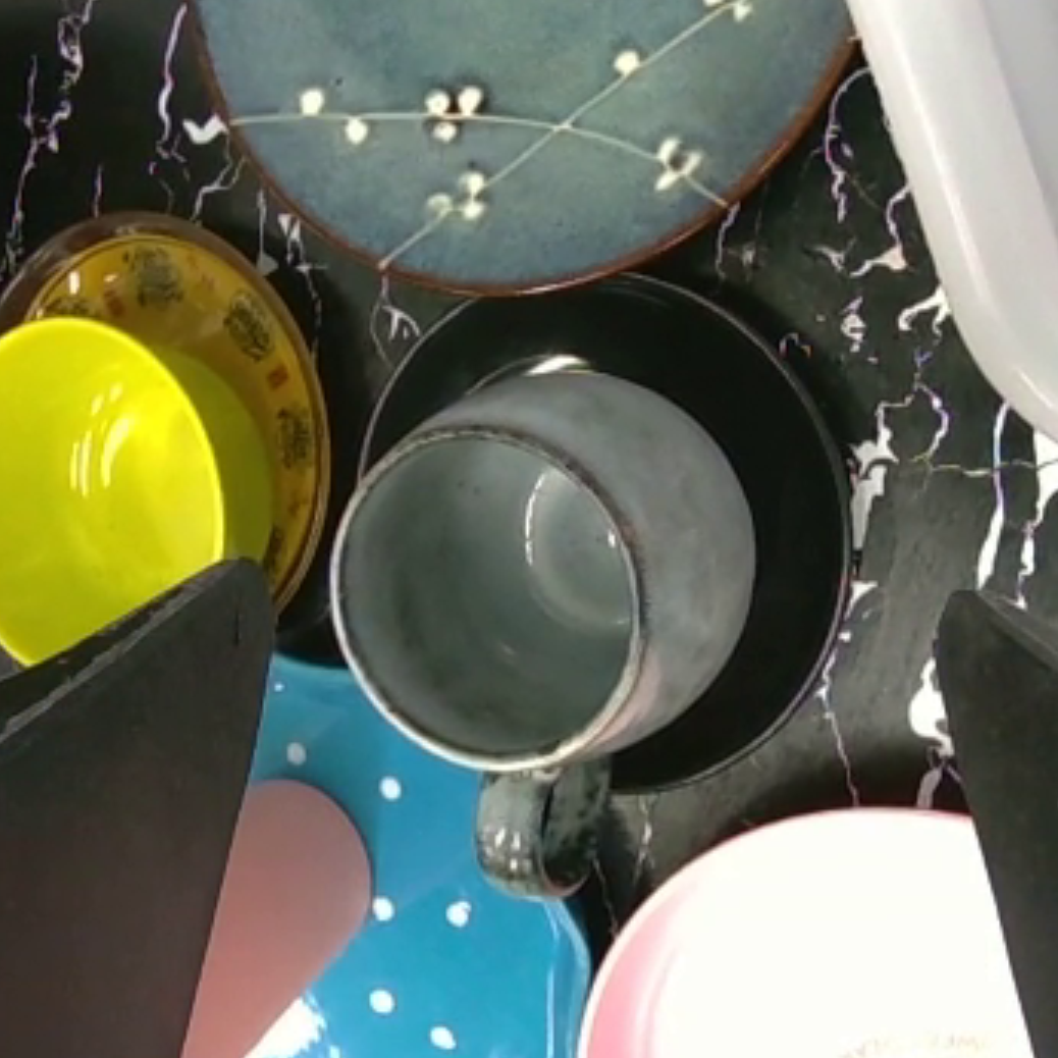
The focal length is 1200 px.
Fingers open to 200mm. Is the grey ceramic mug too wide for them?
Options: No | Yes
-> No
In terms of the image's left and right, which way does the black saucer at (637, 328) go to reach the small yellow bowl at (108, 472)?
Options: left | right
-> left
With the grey ceramic mug as the fixed target, is the black saucer at (637, 328) moved down or up in the image?
Options: up | down
-> down
Left or right: which way does the small yellow bowl at (108, 472) travel to reach the grey ceramic mug in this shot?
Options: right | left
-> right
